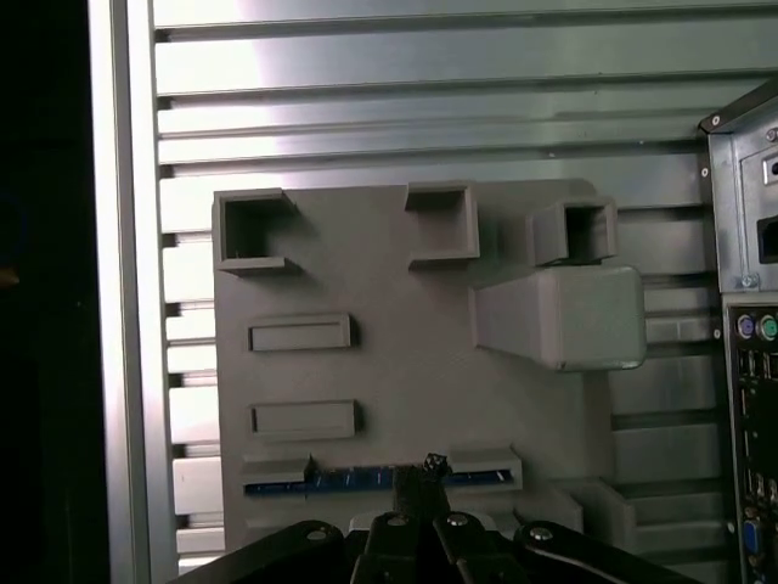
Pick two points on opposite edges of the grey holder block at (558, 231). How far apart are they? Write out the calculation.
Physical size ≈ 4.8 cm
Edge pixels: (526, 232), (616, 230)
Size in pixels = √((616 − 526)² + (232 − 230)²) = 90 px
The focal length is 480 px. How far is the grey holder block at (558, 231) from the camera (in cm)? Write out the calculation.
Depth = focal length × physical size ÷ size in pixels = 480 × 4.8 ÷ 90 = 25.6 cm
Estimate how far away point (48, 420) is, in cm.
102.9
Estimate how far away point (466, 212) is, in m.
0.233
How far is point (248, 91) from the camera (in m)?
0.276
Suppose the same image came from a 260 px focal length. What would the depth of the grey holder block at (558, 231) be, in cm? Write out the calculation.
Depth = focal length × physical size ÷ size in pixels = 260 × 4.8 ÷ 90 = 13.9 cm
